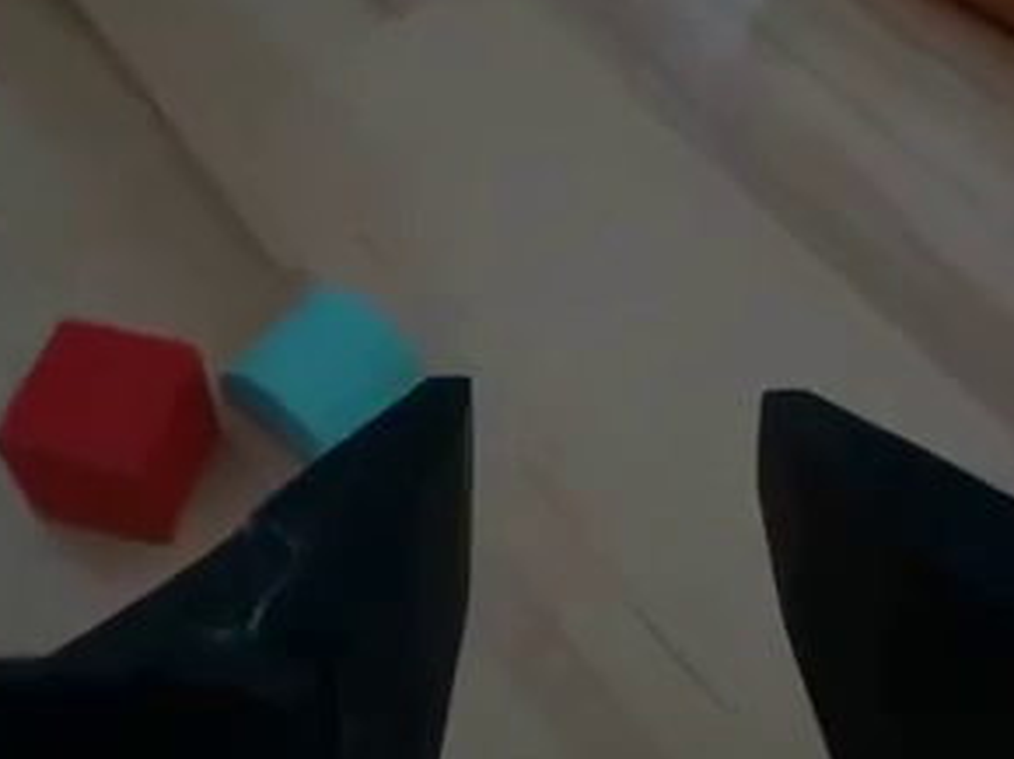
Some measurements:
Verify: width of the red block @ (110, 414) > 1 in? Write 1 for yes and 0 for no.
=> 1
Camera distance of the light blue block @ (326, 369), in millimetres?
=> 239 mm
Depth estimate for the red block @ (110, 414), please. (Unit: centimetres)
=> 21 cm
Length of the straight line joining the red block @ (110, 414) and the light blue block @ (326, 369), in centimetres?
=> 4 cm
